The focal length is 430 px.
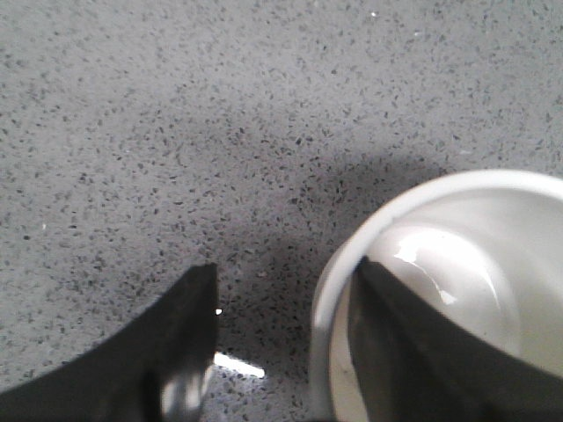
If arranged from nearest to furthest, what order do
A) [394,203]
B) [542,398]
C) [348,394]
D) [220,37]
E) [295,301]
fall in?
[542,398], [394,203], [348,394], [295,301], [220,37]

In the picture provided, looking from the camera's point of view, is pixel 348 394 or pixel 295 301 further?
pixel 295 301

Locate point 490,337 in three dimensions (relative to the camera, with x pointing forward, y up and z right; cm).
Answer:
(17.9, -6.0, 8.6)

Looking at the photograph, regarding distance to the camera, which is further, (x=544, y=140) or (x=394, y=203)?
(x=544, y=140)

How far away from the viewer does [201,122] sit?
0.201 metres

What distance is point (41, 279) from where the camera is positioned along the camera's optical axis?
19.0 centimetres

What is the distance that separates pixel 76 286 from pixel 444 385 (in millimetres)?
168

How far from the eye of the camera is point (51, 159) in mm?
199

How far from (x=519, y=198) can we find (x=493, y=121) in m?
0.096

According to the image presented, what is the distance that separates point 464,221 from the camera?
0.520ft

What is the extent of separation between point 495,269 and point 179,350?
0.445ft

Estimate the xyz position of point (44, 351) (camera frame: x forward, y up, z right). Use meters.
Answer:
(0.184, -0.068, -0.101)

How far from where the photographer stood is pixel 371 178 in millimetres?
195

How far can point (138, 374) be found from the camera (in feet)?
0.226

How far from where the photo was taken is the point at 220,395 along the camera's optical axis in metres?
0.180

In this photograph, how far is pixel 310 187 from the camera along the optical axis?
195mm

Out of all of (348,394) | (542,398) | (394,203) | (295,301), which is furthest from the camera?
(295,301)

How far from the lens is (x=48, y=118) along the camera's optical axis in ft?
0.666

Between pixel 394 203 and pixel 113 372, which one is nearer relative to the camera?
pixel 113 372

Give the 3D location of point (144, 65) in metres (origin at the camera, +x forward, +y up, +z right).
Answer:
(0.207, 0.060, -0.066)

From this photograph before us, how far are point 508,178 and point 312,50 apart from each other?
0.411ft

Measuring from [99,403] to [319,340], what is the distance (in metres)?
0.058

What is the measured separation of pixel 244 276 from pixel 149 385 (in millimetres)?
116
